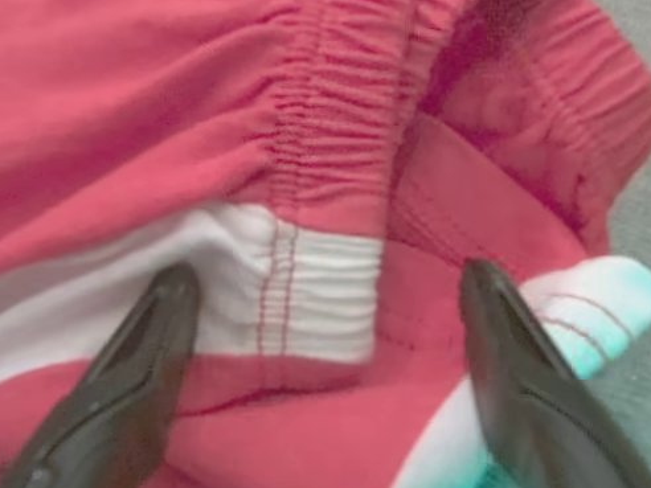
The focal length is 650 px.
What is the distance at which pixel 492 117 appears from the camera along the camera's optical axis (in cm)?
11.5

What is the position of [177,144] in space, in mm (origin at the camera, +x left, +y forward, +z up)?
(22, 97, 15)

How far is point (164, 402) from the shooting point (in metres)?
0.087

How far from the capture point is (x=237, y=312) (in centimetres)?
9.7

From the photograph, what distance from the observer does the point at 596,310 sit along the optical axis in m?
0.102

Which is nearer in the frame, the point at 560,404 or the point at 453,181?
the point at 560,404

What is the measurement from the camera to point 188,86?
0.097 meters

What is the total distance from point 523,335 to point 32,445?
2.45 inches

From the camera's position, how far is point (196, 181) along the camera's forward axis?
0.093 metres

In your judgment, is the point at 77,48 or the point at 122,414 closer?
the point at 122,414

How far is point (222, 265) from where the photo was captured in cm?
9.6

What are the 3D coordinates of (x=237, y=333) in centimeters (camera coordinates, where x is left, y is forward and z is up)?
(1.3, 9.8, -1.4)

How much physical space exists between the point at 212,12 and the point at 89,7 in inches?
1.22

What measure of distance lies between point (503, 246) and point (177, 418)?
2.43 inches

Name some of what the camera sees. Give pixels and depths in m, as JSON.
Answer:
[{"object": "elastic waistband", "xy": [331, 61], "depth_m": 0.098}]

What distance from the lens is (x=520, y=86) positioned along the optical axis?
0.112 m

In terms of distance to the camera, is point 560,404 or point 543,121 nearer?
point 560,404

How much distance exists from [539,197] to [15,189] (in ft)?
0.291
